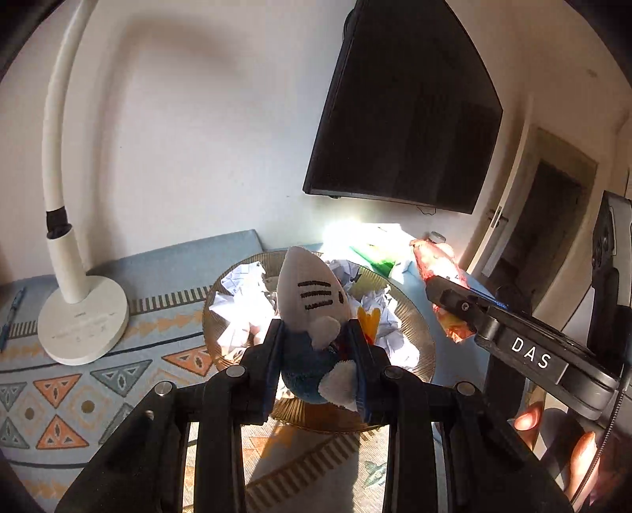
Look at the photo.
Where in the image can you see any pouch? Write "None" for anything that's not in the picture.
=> (439, 264)
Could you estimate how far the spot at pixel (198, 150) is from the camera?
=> Roughly 30.7cm from the viewpoint.
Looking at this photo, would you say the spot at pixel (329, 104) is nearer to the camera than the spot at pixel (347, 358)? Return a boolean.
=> false
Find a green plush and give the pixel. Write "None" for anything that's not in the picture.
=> None
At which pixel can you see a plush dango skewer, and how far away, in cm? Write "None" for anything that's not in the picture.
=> None
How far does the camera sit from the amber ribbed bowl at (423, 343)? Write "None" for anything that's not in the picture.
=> Maybe 27.0cm.
